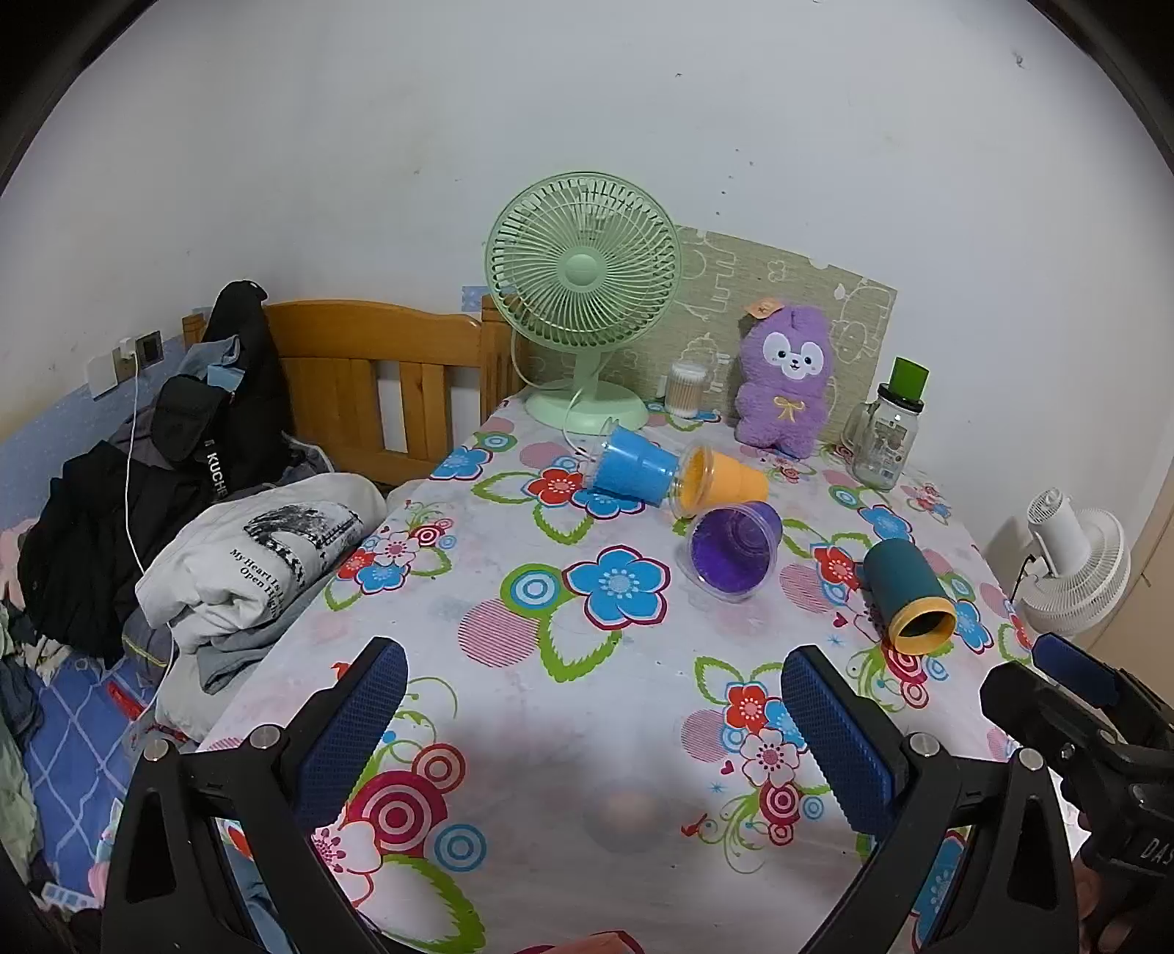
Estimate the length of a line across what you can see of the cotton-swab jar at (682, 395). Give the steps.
Physical size ≈ 8.6 cm
Endpoints: (678, 416), (691, 361)
Size in pixels = √((691 − 678)² + (416 − 361)²) = 57 px
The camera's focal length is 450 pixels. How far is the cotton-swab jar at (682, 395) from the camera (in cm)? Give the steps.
Depth = focal length × physical size ÷ size in pixels = 450 × 8.6 ÷ 57 = 67.9 cm
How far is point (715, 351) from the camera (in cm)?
65.5
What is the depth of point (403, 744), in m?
0.223
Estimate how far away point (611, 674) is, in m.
0.288
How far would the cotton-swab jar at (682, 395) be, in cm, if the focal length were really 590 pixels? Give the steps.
Depth = focal length × physical size ÷ size in pixels = 590 × 8.6 ÷ 57 = 89.0 cm
